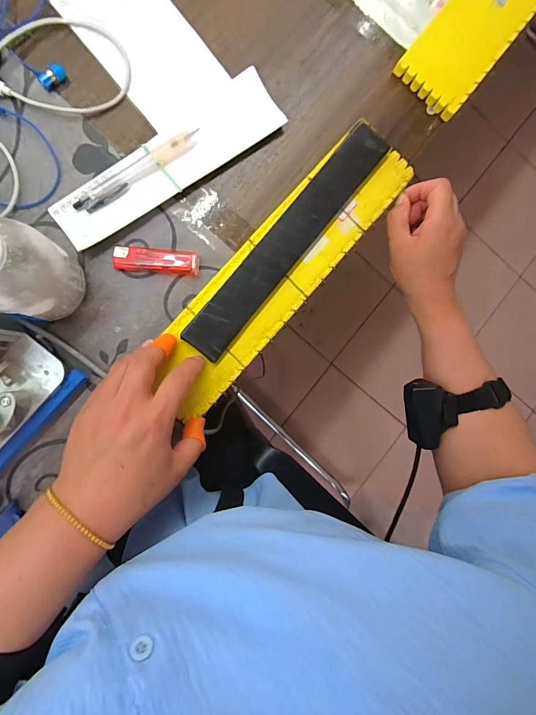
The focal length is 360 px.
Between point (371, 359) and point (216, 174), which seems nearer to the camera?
point (216, 174)

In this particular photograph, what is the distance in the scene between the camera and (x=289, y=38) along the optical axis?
1.237 feet

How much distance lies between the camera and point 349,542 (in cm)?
24.7

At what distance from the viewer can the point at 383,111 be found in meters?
0.393

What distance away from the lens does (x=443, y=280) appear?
1.229 ft

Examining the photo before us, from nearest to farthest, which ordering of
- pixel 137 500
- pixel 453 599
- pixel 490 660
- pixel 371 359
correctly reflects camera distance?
pixel 490 660 → pixel 453 599 → pixel 137 500 → pixel 371 359

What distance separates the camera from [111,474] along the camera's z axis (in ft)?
0.855

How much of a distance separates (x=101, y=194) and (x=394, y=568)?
0.390m

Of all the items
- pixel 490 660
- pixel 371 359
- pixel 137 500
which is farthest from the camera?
pixel 371 359

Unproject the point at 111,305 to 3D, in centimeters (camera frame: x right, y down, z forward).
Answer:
(-15.2, -5.0, 34.9)

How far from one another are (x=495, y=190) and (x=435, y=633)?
1.325 meters

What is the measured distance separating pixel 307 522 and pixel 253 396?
0.742 metres

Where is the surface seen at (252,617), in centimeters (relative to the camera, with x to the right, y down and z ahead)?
(-0.9, 15.8, 21.7)

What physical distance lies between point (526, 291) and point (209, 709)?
1.286m

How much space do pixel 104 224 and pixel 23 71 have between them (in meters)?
0.162

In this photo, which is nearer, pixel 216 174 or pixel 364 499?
pixel 216 174

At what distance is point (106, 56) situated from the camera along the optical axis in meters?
0.348

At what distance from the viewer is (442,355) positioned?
1.263ft

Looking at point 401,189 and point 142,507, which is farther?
point 401,189

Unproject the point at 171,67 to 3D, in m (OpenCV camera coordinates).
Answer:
(-0.096, -0.287, 0.355)

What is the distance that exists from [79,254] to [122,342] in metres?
0.092

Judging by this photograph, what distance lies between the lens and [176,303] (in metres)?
0.357

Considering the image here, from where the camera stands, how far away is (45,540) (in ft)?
0.798
